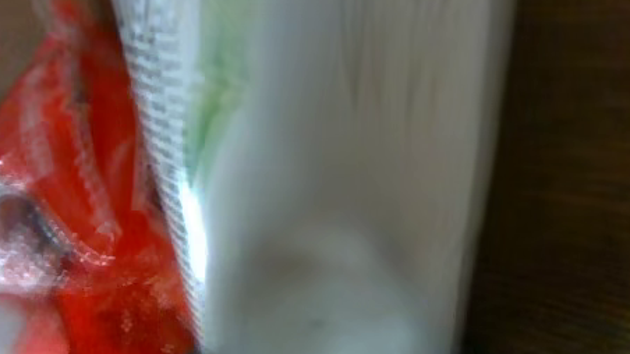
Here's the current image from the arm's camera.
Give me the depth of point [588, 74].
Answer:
6.5 cm
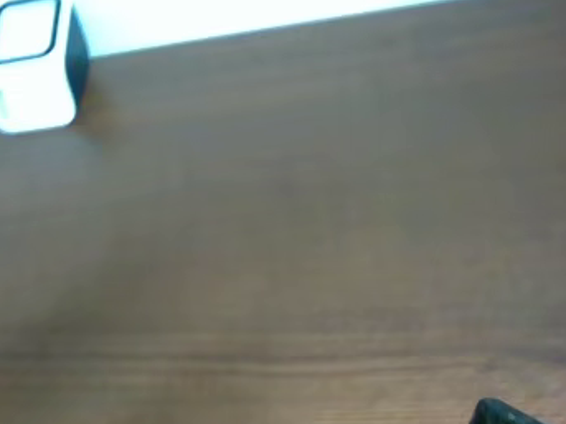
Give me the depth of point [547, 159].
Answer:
39.8 cm
